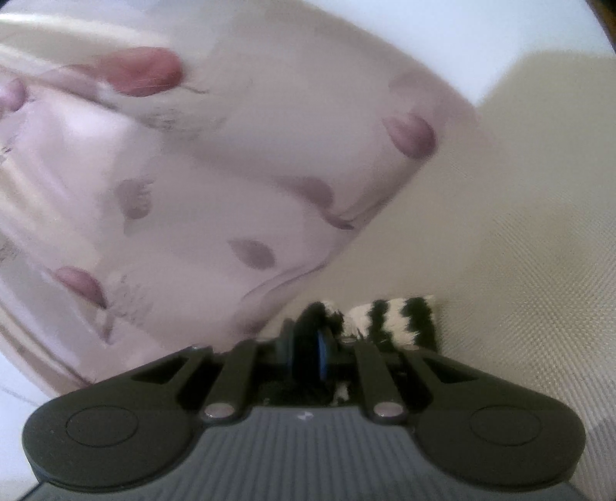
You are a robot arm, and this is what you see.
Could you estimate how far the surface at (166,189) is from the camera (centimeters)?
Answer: 38.3
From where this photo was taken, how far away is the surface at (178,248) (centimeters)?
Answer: 44.1
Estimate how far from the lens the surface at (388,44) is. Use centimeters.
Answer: 27.2
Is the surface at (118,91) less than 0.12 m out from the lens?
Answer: No
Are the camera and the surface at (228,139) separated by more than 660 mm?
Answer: No
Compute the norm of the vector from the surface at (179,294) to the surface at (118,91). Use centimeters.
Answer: 35.4
